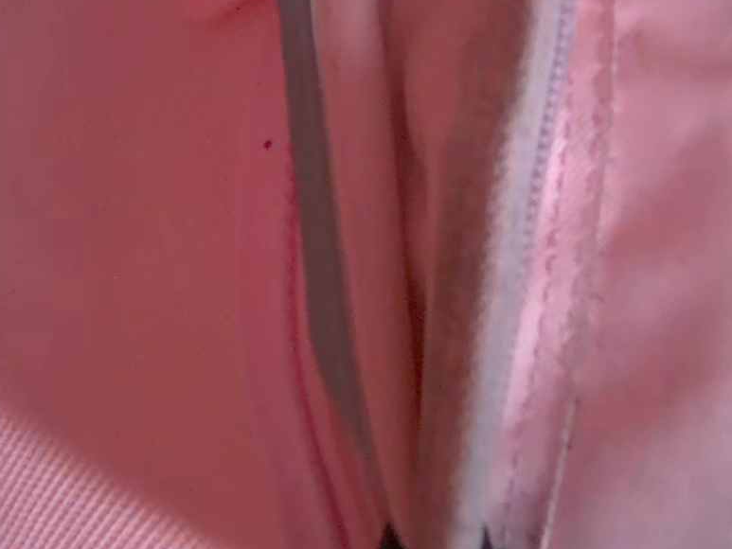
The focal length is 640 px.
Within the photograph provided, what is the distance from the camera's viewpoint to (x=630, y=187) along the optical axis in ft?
0.278

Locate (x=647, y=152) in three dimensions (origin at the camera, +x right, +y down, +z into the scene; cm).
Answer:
(3.9, -1.6, 8.3)

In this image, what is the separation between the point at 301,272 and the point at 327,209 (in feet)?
0.047

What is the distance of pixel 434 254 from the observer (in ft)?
0.282

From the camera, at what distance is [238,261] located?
0.389 ft

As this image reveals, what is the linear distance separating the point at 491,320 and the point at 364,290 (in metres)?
0.024

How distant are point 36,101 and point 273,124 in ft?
0.183

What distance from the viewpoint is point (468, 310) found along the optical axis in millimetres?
81

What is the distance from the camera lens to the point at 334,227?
100mm

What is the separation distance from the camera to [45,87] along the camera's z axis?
0.131 meters

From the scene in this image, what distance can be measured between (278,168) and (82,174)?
0.149 feet

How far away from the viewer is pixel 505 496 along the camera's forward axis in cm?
9.2

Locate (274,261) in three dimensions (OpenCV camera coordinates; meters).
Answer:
(-0.015, -0.003, 0.114)

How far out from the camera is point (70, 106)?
0.130 metres

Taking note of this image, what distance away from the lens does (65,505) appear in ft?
0.428

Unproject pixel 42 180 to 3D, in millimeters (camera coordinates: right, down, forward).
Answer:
(-64, -19, 134)
